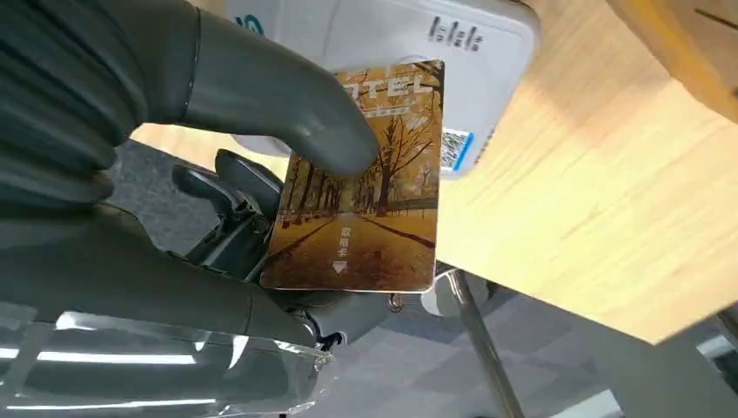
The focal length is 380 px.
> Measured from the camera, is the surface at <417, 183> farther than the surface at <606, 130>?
No.
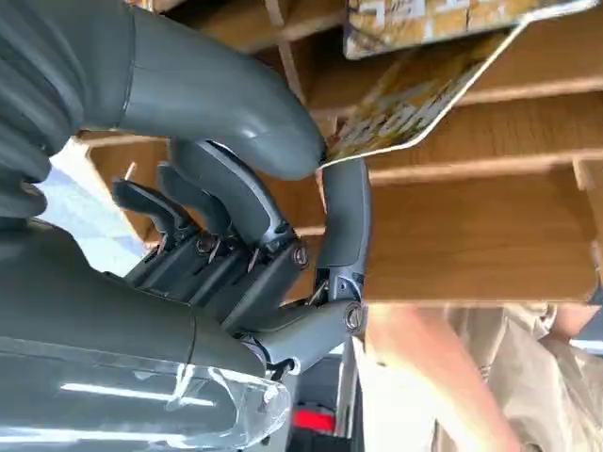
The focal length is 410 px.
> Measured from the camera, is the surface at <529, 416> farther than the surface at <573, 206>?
Yes.
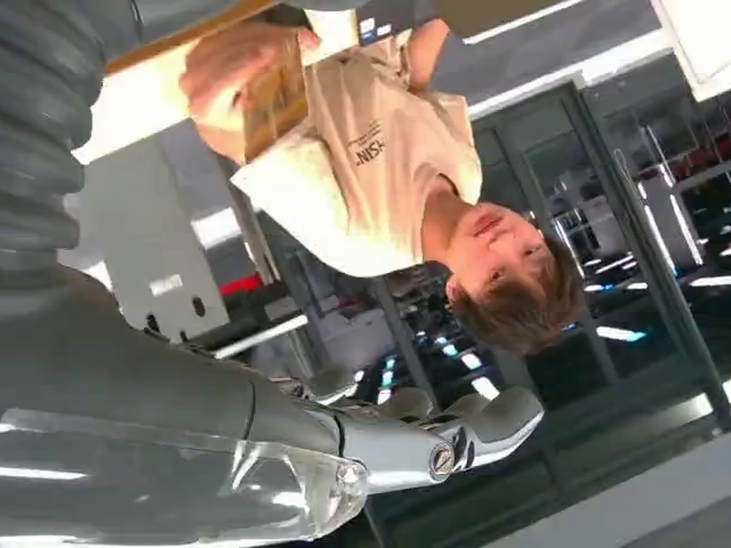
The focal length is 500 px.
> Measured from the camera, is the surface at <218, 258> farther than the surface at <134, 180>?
Yes.
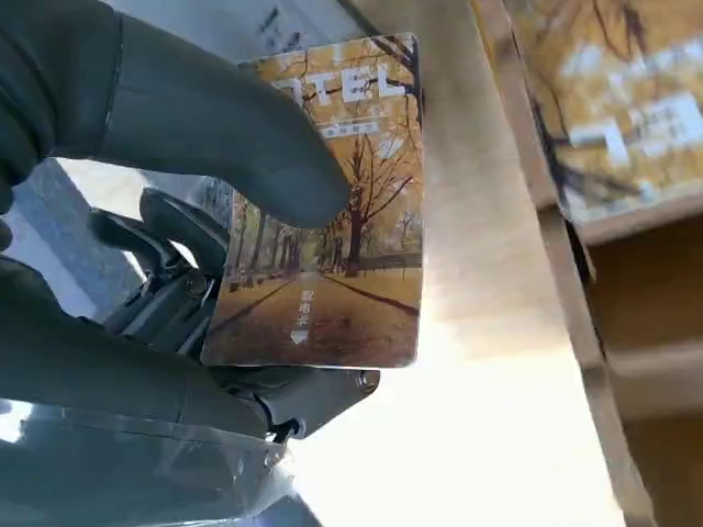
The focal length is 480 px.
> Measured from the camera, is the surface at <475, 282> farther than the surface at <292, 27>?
Yes.
